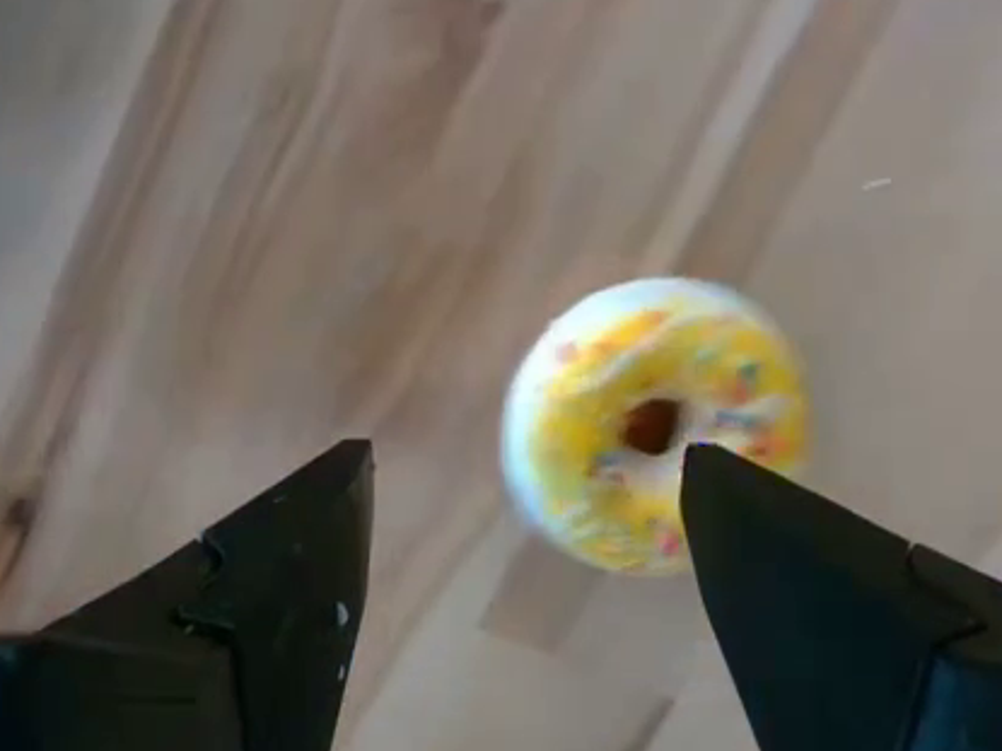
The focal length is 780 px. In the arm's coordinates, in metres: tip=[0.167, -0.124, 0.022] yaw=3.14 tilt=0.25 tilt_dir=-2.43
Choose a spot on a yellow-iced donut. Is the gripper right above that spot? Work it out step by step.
Yellow-iced donut: pixel (660, 418)
Going straight down, the gripper lands at: (481, 405)
Gap right in the image ≈ 0.028 m
Gap up in the image ≈ 0.001 m
Image right, in the arm's axes = (cos(yaw), sin(yaw)) = (cos(3.14), sin(3.14)) = (-1.000, 0.002)
Image up, in the arm's axes = (-sin(yaw), cos(yaw)) = (-0.002, -1.000)
Move = gap right · image right + gap up · image up = 0.028 · (-1.000, 0.002) + 0.001 · (-0.002, -1.000) = (-0.028, -0.001) m
Goal = tip + move = (0.167, -0.124) + (-0.028, -0.001) = (0.139, -0.125) m
Length of the move = √((-0.028)² + (-0.001)²) = 0.028 m
Lined up (within 0.02 m)? 0.028 ≥ 0.02, so no
